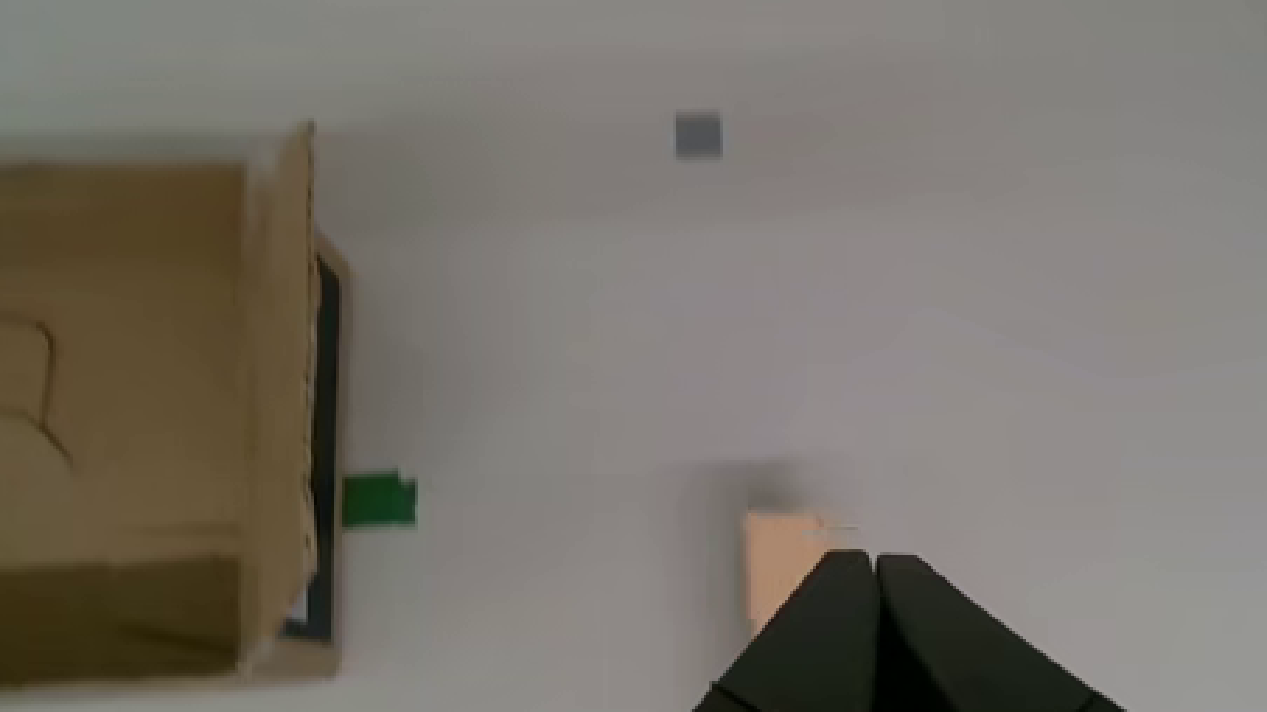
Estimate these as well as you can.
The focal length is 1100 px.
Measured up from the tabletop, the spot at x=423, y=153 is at 0.0 cm.
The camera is 51.3 cm above the tabletop.
